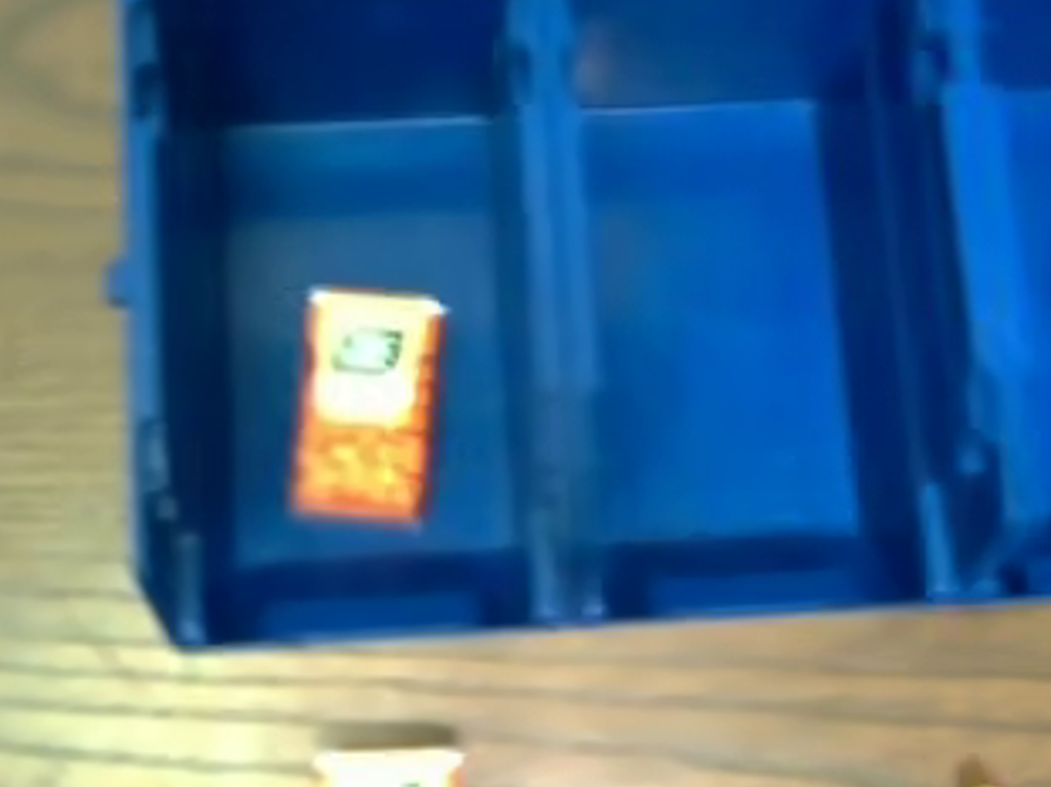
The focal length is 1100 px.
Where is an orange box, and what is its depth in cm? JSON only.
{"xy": [363, 461], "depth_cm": 30.0}
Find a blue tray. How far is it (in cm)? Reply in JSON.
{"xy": [887, 204], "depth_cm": 29.0}
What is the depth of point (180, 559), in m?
0.260
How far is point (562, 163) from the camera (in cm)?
24.9
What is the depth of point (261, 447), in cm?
32.0
